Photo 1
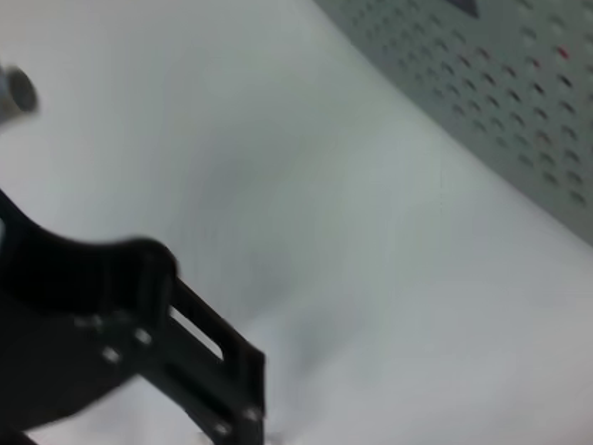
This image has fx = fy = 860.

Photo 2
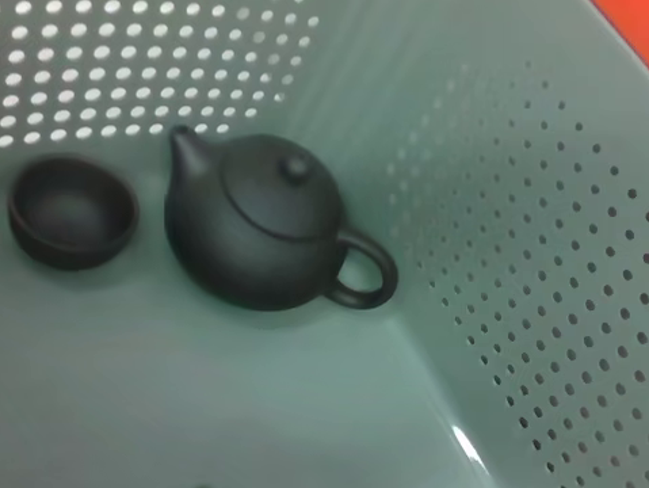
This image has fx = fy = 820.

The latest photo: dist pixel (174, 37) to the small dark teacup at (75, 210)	77 mm
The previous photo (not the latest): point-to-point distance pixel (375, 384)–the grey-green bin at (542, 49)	126 mm
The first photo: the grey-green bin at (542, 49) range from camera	208 mm
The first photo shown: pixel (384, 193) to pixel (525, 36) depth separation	111 mm
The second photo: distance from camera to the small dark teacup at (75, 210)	325 mm
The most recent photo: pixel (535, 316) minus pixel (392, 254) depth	-60 mm
